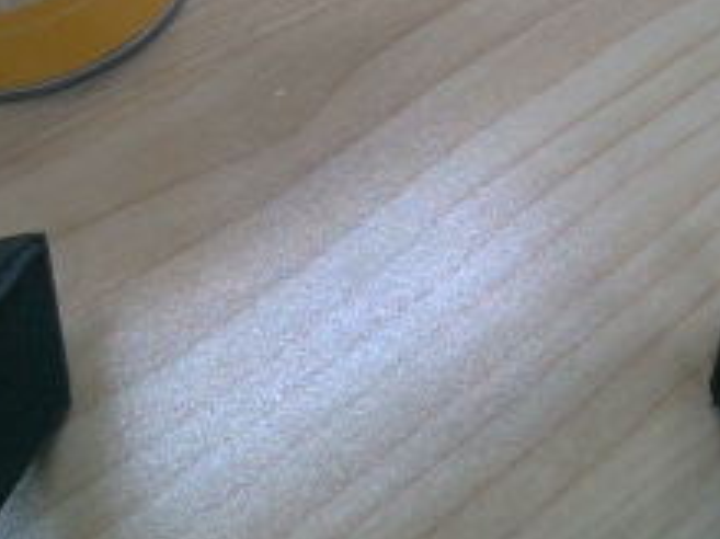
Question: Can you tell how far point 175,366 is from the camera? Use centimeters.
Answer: Approx. 9.9 centimeters.

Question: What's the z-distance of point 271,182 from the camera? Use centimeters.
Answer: Approx. 11.2 centimeters.

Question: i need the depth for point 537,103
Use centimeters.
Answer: Approx. 12.0 centimeters.

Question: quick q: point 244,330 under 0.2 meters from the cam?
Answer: Yes.

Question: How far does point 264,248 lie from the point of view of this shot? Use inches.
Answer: Approx. 4.2 inches.

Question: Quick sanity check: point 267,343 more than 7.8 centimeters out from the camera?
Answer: Yes.

